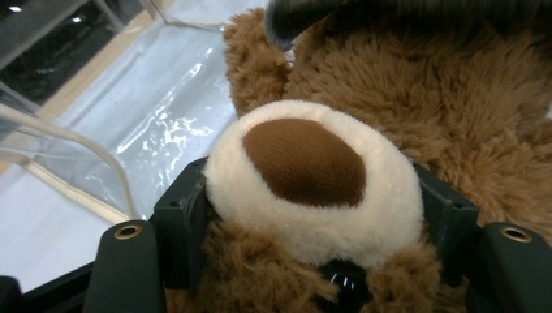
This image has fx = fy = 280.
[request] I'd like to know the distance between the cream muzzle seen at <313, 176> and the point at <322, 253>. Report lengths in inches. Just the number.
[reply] 0.8
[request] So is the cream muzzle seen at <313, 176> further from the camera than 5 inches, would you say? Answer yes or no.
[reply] No
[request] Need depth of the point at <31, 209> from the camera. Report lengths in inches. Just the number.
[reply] 10.5
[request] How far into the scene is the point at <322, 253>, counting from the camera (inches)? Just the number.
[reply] 3.0
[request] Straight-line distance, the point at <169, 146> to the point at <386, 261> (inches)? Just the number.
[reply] 9.2
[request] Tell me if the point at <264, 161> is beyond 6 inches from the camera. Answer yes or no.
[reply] No
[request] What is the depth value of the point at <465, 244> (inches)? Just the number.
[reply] 2.7
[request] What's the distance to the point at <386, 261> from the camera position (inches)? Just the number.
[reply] 2.9
